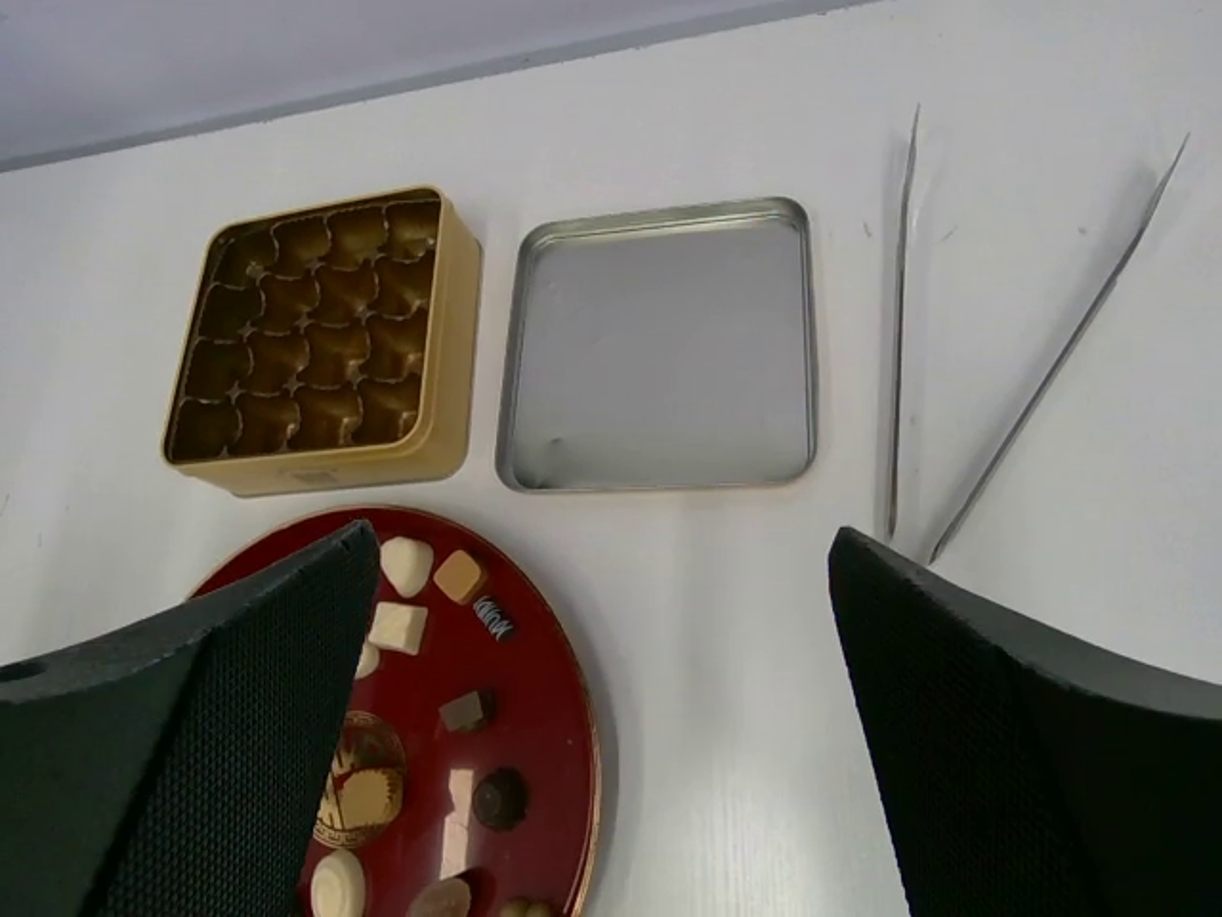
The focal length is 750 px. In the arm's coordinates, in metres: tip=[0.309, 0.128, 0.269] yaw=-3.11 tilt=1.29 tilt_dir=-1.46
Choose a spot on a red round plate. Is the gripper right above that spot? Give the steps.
Red round plate: at (541, 736)
Going straight down, the gripper lands at: (752, 685)
Gap right in the picture ≈ -0.111 m
Gap up in the picture ≈ -0.023 m
Picture right, in the arm's axes = (cos(yaw), sin(yaw)) = (cos(-3.11), sin(-3.11)) = (-1.000, -0.032)
Picture up, in the arm's axes = (-sin(yaw), cos(yaw)) = (0.032, -1.000)
Move = gap right * picture right + gap up * picture up = -0.111 * (-1.000, -0.032) + (-0.023) * (0.032, -1.000) = (0.110, 0.027) m
Goal = tip + move = (0.309, 0.128) + (0.110, 0.027) = (0.419, 0.155) m
Distance to move = sqrt(0.110^2 + 0.027^2) = 0.113 m
Lined up (within 0.02 m)? 0.113 >= 0.02, so no
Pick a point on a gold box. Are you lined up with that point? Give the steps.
Gold box: at (329, 352)
Going straight down, the gripper lands at: (752, 685)
Gap right in the picture ≈ -0.247 m
Gap up in the picture ≈ 0.205 m
Picture right, in the arm's axes = (cos(yaw), sin(yaw)) = (cos(-3.11), sin(-3.11)) = (-1.000, -0.032)
Picture up, in the arm's axes = (-sin(yaw), cos(yaw)) = (0.032, -1.000)
Move = gap right * picture right + gap up * picture up = -0.247 * (-1.000, -0.032) + 0.205 * (0.032, -1.000) = (0.254, -0.197) m
Goal = tip + move = (0.309, 0.128) + (0.254, -0.197) = (0.563, -0.069) m
Distance to move = sqrt(0.254^2 + (-0.197)^2) = 0.321 m
Lined up (within 0.02 m)? 0.321 >= 0.02, so no
